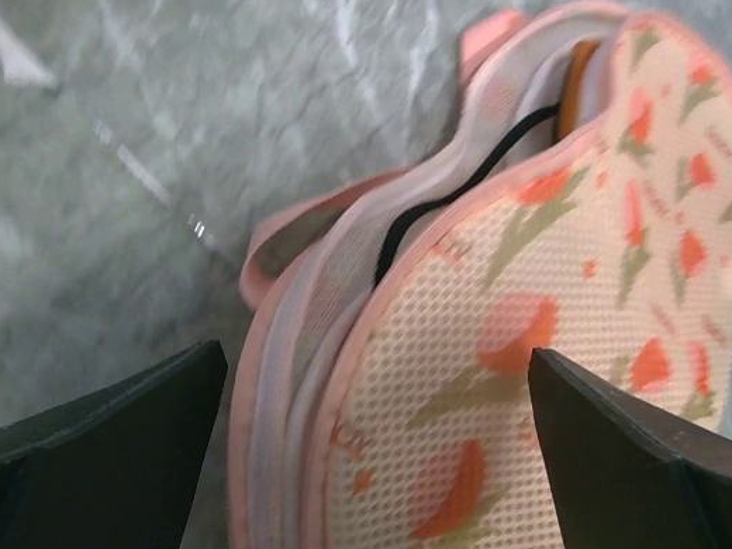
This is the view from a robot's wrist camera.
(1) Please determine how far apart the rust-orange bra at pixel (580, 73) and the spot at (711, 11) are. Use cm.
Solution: Approx. 26.1 cm.
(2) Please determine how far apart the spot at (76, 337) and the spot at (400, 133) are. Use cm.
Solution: Approx. 13.2 cm.
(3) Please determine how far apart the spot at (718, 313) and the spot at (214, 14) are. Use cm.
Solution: Approx. 23.2 cm.
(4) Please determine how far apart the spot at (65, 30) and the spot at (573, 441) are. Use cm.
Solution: Approx. 16.9 cm.
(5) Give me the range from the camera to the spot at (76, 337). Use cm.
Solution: Approx. 14.8 cm.
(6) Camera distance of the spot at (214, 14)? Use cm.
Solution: Approx. 18.2 cm.
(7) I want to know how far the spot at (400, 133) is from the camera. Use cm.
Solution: Approx. 21.4 cm.
